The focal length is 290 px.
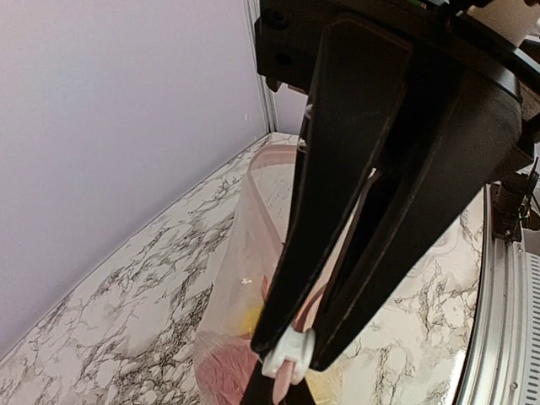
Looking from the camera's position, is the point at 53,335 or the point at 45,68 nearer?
the point at 45,68

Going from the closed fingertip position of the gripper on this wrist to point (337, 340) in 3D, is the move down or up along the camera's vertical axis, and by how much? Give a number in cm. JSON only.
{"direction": "up", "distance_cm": 2.1}

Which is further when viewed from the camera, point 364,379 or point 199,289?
point 199,289

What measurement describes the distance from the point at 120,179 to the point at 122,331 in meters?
0.344

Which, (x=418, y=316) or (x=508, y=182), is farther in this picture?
(x=508, y=182)

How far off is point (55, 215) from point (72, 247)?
0.086m

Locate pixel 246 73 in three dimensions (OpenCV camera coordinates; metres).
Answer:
(-0.092, -0.435, 0.852)

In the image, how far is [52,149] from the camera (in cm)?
44.2

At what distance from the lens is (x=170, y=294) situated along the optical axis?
0.479 meters

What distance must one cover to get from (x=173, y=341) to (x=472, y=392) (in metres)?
0.446

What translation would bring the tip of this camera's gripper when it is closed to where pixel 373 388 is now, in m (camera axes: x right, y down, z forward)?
(0.125, 0.178, 0.209)

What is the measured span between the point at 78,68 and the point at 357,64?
0.626 metres

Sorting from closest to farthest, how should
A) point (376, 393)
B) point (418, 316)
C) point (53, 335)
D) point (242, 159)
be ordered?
point (376, 393), point (418, 316), point (53, 335), point (242, 159)

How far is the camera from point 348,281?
62 mm

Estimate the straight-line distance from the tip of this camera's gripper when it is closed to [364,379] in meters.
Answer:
0.303

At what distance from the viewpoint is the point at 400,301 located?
398mm

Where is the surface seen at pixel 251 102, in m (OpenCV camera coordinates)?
(-0.081, -0.351, 0.901)

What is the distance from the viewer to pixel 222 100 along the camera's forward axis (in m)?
0.798

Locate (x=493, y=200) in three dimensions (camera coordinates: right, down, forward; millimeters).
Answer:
(494, -18, 516)

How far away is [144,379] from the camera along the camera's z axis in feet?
1.141

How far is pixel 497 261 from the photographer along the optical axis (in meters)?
0.407

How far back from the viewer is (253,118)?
93.3 cm

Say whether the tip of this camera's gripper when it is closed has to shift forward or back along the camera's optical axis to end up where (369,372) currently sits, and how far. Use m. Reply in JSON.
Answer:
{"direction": "forward", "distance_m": 0.229}

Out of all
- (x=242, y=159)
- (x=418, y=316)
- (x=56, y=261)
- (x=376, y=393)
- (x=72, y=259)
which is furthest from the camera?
(x=242, y=159)

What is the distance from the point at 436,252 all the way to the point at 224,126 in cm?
67.0

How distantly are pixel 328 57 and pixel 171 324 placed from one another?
47.3cm

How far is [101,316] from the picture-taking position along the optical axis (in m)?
0.447
